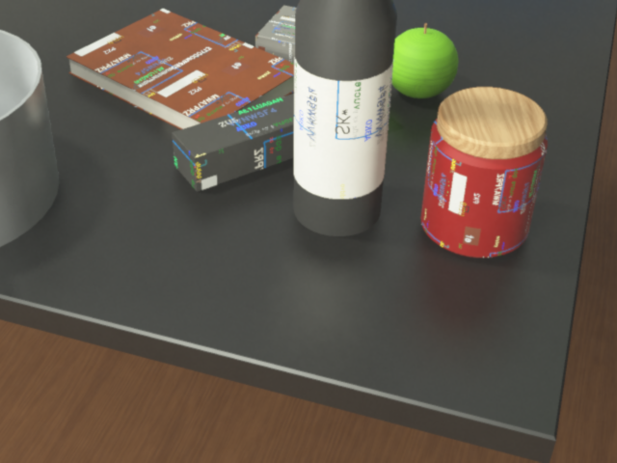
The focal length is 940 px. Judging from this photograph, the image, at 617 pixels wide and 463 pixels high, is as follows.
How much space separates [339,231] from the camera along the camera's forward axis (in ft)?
2.589

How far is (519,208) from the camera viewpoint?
743 millimetres

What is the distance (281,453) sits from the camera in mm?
1506

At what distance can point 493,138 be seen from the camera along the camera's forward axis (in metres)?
0.705

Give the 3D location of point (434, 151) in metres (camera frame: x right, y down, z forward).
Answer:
(0.098, -0.062, 0.739)

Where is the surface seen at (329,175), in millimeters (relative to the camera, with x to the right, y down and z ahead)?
(17, -45, 752)

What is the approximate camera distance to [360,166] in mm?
749

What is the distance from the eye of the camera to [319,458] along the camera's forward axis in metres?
1.501

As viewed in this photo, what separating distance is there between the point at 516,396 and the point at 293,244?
0.736 ft

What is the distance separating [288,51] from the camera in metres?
1.001

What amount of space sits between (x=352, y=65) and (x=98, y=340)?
11.29 inches

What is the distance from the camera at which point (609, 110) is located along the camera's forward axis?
2302 millimetres

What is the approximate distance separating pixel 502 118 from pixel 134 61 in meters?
0.421

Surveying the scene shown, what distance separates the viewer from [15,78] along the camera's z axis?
844 millimetres

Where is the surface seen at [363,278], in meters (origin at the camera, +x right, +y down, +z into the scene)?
(0.044, 0.037, 0.753)

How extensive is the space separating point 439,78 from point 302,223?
22.9 centimetres
